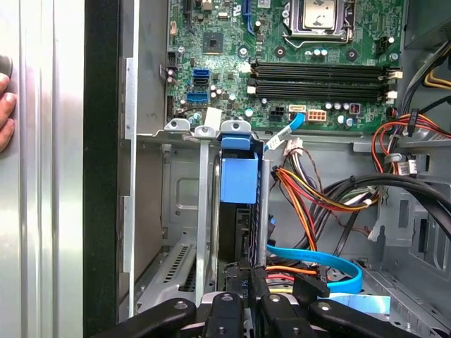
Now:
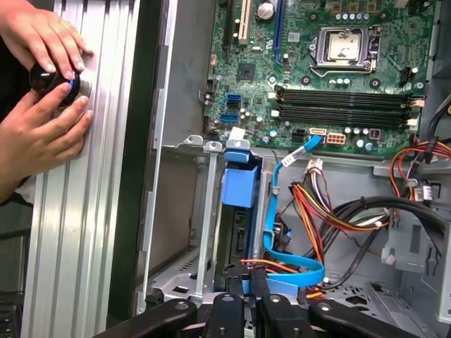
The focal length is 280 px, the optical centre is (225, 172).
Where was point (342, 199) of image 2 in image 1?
[323, 179]
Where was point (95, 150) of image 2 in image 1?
[28, 144]
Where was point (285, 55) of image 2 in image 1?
[257, 23]
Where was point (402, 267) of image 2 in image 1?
[391, 244]
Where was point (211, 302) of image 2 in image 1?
on the gripper
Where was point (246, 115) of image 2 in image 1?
[217, 93]
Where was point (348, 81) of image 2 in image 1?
[325, 52]
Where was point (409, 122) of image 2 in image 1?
[389, 95]
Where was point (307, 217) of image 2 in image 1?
[298, 203]
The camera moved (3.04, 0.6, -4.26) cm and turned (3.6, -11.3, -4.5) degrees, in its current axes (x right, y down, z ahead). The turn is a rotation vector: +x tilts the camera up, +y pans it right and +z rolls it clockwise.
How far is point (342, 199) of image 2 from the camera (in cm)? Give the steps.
In image 1: (323, 179)
Lens distortion: small
With the camera's turn undone = (323, 179) rotated by (-3.6, 11.3, 4.5) degrees = (389, 209)
Shift in x = 389 - 342 = 47 px
Pixels from centre = 389 - 225 = 164 px
Depth = (focal length × move right - pixels from centre × move ahead) / shift = (280 × 3.04 - 164 × (-4.26)) / 47 = (851.2 - (-698.64)) / 47 = 1549.84 / 47 = 33.0 cm
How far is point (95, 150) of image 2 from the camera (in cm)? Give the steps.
In image 1: (28, 144)
Lens distortion: small
With the camera's turn undone = (28, 144) rotated by (-3.6, 11.3, 4.5) degrees = (104, 152)
Shift in x = 104 - 95 = 9 px, too small to triangulate
Depth by eye ≈ 41.6 cm
